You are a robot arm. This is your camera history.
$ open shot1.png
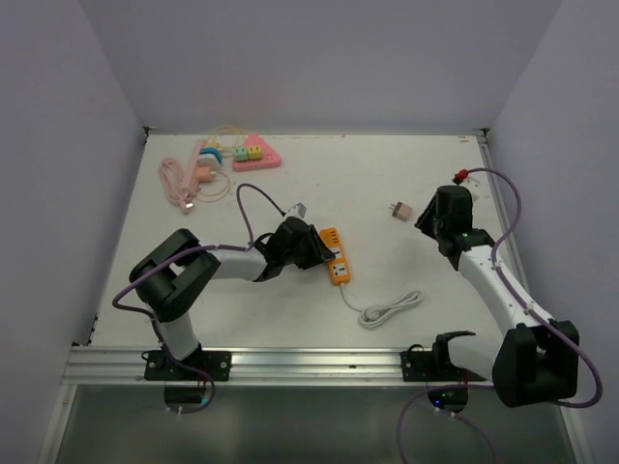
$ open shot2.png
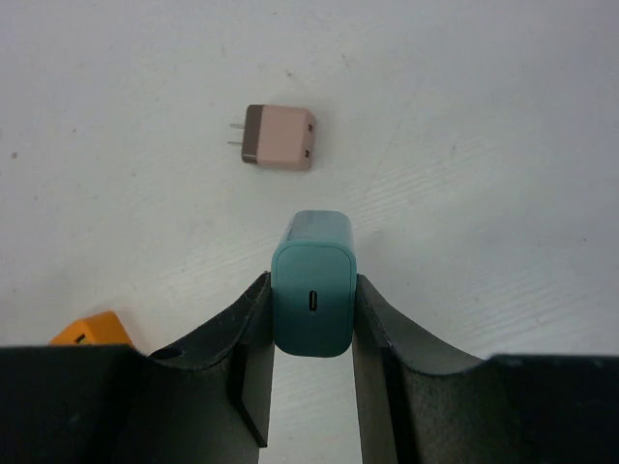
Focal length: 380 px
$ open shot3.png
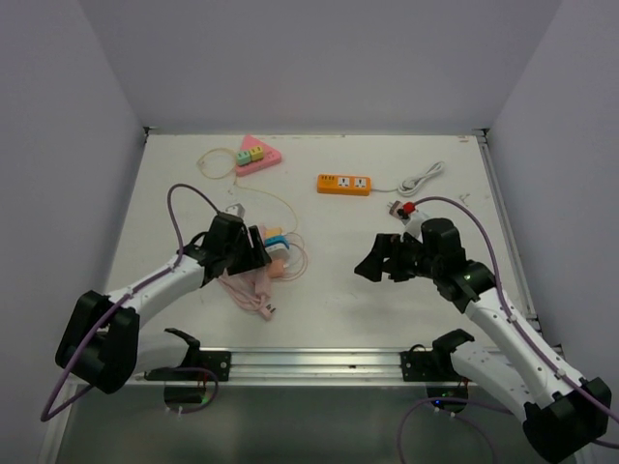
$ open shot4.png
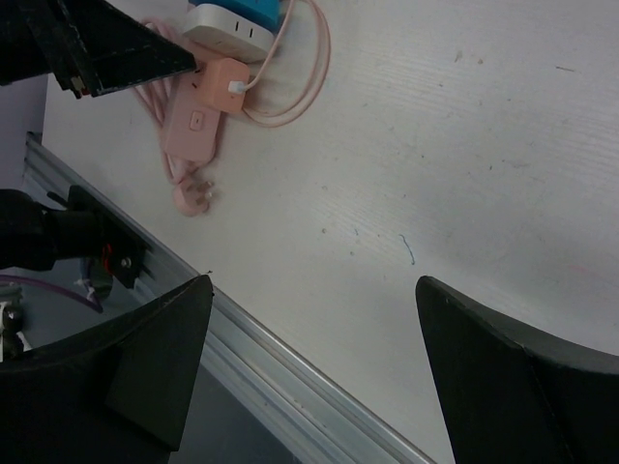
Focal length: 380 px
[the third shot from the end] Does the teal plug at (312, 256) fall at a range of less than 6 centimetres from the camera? No.
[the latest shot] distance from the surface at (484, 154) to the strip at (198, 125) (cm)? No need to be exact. 25 centimetres.
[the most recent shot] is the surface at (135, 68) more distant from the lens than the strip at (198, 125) No.
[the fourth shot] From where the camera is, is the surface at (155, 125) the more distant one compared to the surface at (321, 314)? Yes.
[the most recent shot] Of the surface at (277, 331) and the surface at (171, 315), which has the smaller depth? The surface at (171, 315).
